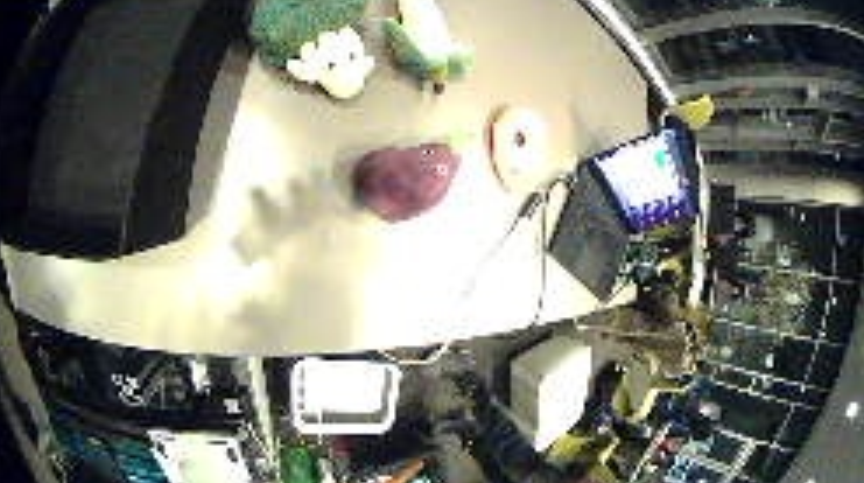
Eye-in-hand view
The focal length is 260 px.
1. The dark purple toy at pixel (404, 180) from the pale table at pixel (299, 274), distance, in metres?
0.181 m
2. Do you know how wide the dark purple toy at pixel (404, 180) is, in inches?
3.2 in
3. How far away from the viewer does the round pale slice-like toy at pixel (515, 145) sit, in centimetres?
44.5 cm
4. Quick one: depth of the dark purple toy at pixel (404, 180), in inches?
11.1 in
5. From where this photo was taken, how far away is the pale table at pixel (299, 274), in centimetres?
30.4 cm
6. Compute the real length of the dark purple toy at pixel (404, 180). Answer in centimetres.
11.7 cm
